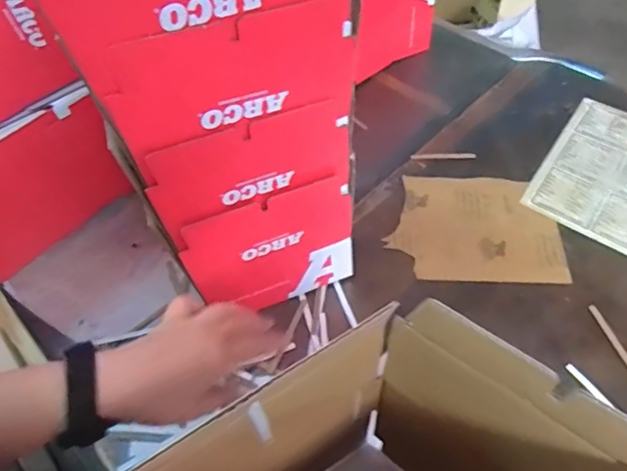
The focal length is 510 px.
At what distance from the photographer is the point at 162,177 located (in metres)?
0.403

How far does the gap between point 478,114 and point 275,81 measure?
0.520 m

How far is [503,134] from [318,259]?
380 mm

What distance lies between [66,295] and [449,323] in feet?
1.823

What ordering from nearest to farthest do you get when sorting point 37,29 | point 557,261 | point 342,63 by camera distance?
point 342,63 < point 37,29 < point 557,261

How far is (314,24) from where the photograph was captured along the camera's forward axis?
332mm

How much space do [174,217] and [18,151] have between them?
29.9cm

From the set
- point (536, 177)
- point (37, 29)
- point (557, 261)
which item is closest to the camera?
point (37, 29)

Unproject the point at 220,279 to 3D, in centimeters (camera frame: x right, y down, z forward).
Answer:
(-9.6, 4.5, 54.8)

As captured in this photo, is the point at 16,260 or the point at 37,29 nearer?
the point at 37,29

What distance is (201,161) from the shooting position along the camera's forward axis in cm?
40.6

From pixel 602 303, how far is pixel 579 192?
0.170 m

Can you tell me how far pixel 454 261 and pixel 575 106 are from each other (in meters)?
0.358

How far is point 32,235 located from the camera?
687 millimetres

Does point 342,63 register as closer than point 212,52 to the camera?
No

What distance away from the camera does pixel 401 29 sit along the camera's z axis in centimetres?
82.8

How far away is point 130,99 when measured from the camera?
0.334 metres

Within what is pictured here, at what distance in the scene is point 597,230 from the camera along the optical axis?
2.178ft

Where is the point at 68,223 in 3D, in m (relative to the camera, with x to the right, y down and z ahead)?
(-0.332, -0.018, 0.710)

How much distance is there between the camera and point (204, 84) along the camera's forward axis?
0.345 m

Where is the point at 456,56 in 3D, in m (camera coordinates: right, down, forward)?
(0.254, -0.316, 0.869)

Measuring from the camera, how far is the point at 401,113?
2.656ft
